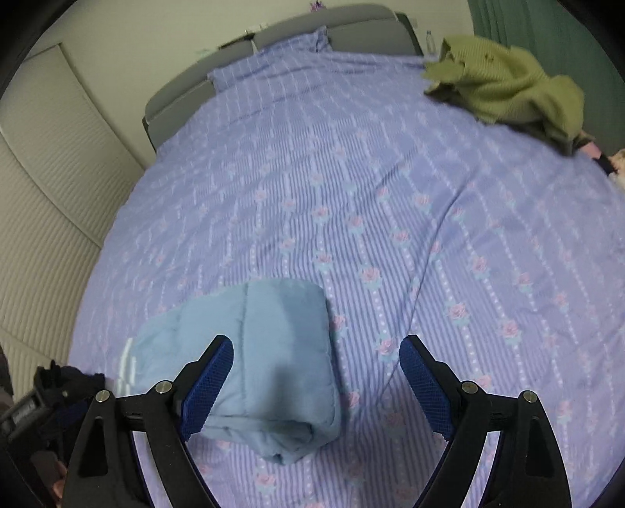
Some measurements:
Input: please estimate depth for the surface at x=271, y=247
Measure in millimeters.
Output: 343 mm
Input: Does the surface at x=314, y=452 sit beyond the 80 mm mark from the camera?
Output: yes
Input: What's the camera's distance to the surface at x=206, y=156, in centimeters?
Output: 65.5 cm
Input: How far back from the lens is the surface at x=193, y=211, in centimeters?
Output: 48.2 cm
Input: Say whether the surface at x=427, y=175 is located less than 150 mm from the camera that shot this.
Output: no
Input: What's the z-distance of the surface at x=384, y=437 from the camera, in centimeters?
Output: 18.2 cm
